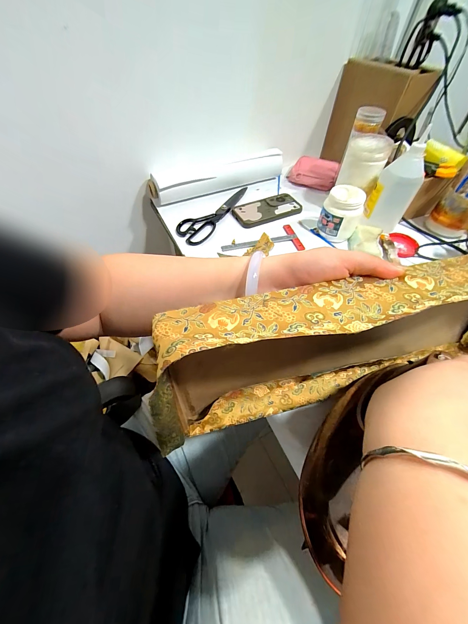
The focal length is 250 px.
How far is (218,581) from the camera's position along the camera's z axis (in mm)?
319

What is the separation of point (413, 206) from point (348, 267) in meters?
0.48

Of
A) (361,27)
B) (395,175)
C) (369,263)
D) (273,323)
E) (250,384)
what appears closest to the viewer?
(273,323)

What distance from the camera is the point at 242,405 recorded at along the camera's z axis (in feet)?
1.05

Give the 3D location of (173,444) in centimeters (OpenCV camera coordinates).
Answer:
(-6.9, 15.1, 28.5)

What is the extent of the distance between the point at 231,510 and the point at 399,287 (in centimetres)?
44.7

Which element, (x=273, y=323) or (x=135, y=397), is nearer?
(x=273, y=323)

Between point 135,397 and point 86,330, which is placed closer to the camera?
point 86,330

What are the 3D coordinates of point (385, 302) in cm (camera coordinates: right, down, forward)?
(13.6, -0.8, 22.5)

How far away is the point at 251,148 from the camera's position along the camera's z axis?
31.74 inches

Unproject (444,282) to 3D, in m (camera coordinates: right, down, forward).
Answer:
(0.202, -0.028, 0.240)

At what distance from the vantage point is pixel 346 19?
1.655 feet

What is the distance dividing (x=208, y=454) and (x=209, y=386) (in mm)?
221

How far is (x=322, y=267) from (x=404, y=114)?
0.62 meters

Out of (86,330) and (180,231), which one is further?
(180,231)

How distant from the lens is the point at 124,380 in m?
0.55

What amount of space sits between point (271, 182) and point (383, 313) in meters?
0.62

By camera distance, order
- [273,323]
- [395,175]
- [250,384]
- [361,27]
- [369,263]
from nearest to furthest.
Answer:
1. [273,323]
2. [369,263]
3. [250,384]
4. [395,175]
5. [361,27]

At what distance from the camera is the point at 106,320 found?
1.041ft

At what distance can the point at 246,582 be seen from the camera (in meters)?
0.32

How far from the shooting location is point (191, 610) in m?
0.30

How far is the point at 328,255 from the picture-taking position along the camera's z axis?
0.25m

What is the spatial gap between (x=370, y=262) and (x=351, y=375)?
175 millimetres
